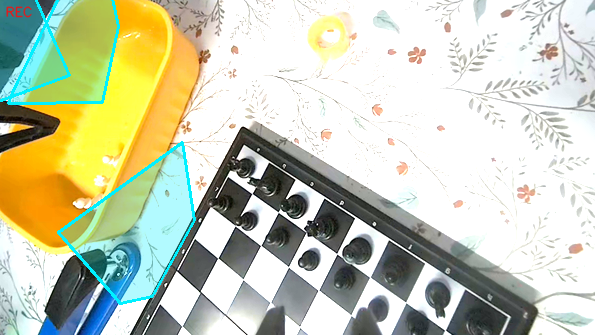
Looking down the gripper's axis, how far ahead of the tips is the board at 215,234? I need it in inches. 7.6 inches in the pointing direction.
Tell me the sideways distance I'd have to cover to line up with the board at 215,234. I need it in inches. Should be 3.7 inches to the left.
